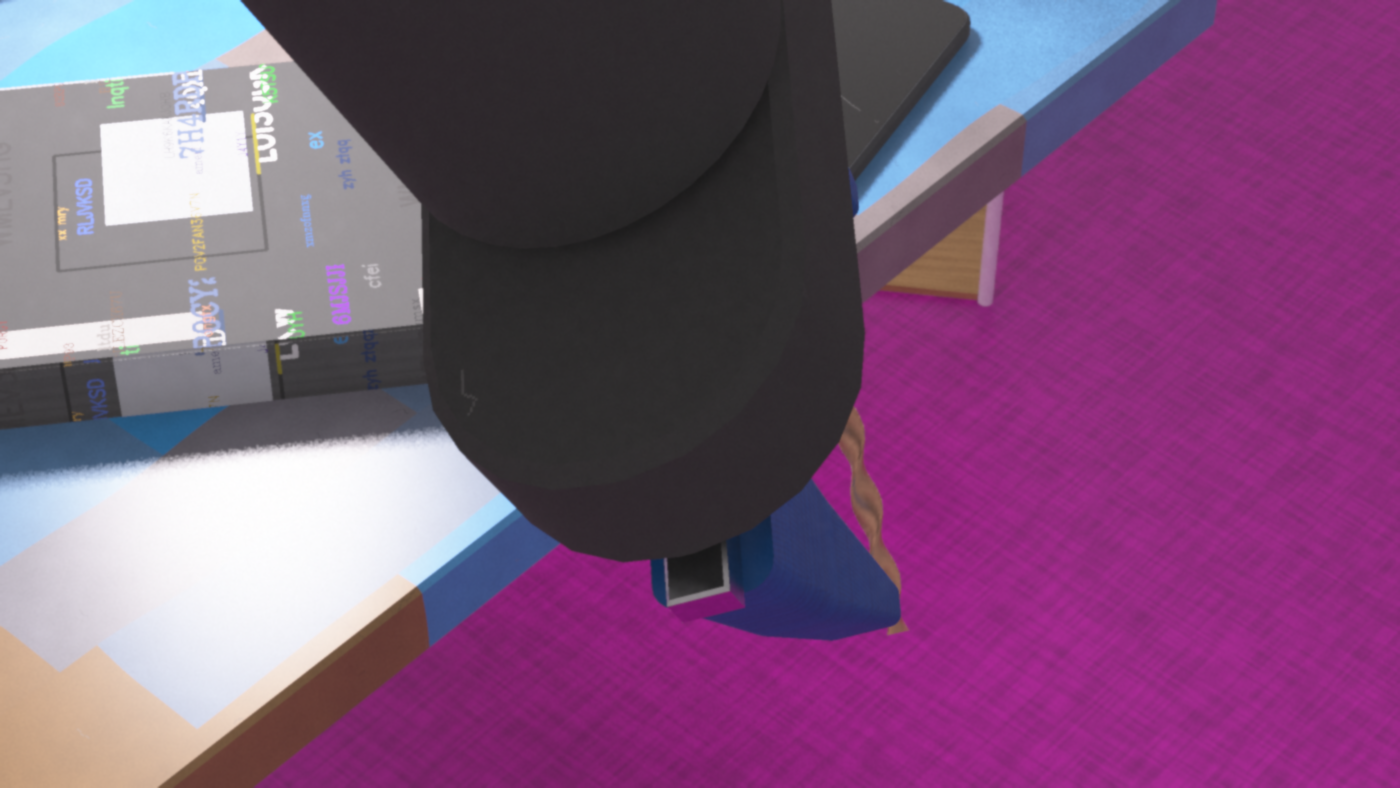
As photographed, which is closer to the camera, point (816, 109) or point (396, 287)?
point (816, 109)

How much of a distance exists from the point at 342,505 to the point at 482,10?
25.13 inches

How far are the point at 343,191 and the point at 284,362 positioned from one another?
74mm

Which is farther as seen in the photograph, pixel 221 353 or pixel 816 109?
pixel 221 353

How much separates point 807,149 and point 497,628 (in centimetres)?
182.1

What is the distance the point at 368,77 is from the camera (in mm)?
371

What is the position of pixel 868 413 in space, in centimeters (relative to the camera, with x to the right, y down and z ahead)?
(12.4, 1.4, 236.2)

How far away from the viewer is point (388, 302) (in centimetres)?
101.7

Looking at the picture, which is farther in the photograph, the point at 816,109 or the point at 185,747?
the point at 185,747

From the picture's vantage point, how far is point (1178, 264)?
2.483 metres

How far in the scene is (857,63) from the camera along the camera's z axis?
1.133m

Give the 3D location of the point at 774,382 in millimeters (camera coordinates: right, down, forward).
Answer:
(9, -1, 385)

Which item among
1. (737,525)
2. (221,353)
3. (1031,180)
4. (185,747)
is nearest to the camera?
(737,525)

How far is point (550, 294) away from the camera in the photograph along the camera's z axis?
400 mm

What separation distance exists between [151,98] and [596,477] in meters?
0.732

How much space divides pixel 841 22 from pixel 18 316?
12.57 inches

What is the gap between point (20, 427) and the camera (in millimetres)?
1011

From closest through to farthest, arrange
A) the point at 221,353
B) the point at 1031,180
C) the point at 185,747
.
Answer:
1. the point at 185,747
2. the point at 221,353
3. the point at 1031,180

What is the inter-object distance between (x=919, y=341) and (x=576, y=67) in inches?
80.81

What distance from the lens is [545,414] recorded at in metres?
0.391

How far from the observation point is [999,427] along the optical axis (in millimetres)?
2353

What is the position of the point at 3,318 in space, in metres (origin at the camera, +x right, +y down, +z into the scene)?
(-0.219, -0.024, 1.010)

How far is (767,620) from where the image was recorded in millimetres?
425
